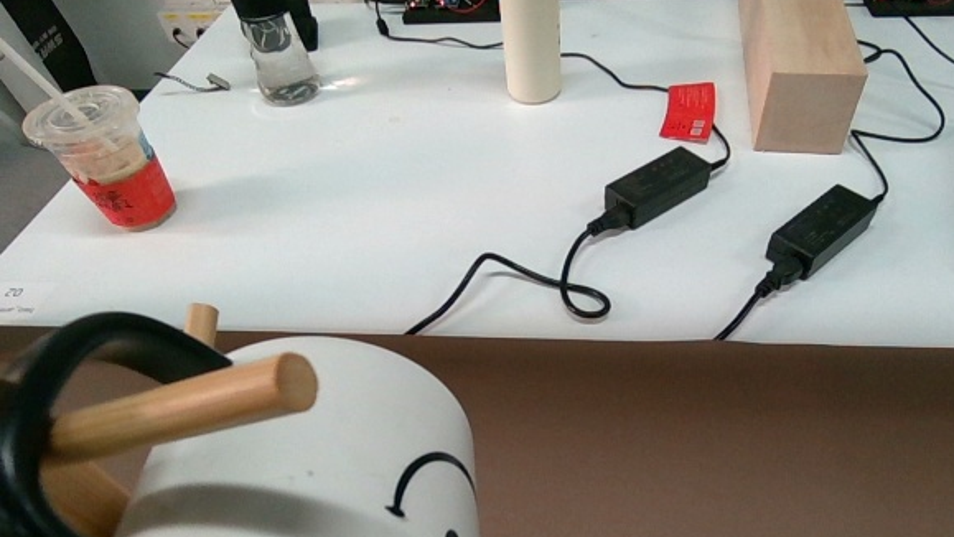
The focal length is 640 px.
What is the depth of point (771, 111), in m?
0.668
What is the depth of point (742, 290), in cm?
57.0
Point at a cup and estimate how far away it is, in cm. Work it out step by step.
Location: (89, 127)
Endpoints: (77, 185), (138, 125)
Span in pixels = sqrt((138 - 77)**2 + (185 - 125)**2) = 86 px
True span ~ 8.3 cm
Depth = focal length * true span / span in pixels = 640 * 8.3 / 86 = 61.8 cm
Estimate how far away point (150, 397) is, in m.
0.107
